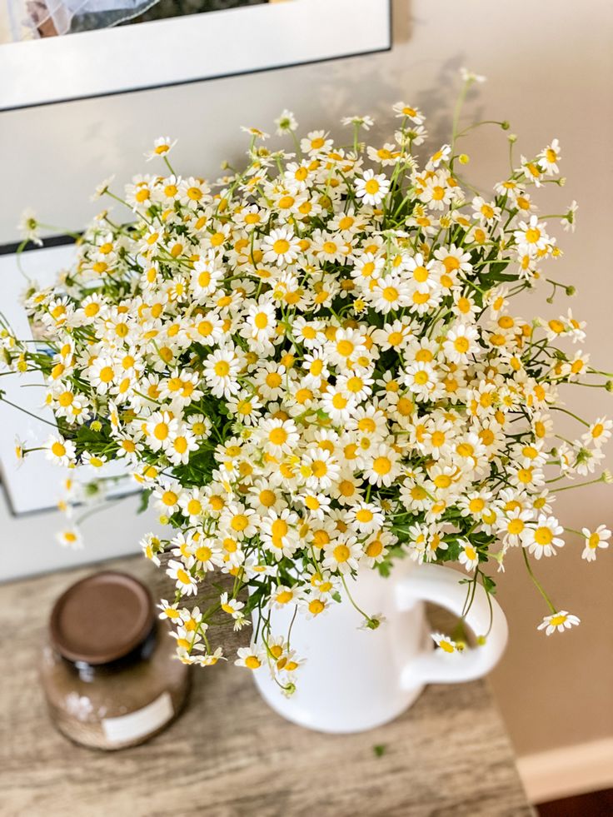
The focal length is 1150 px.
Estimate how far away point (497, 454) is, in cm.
66.7
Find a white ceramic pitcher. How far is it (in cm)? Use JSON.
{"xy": [383, 653], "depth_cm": 80.8}
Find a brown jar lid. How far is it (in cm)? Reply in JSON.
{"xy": [102, 618], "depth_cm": 86.4}
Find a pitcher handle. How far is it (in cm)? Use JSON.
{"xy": [475, 619], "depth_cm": 74.3}
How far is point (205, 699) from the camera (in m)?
0.888
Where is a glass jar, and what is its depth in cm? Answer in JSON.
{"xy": [110, 664], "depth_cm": 83.2}
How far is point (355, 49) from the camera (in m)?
0.759
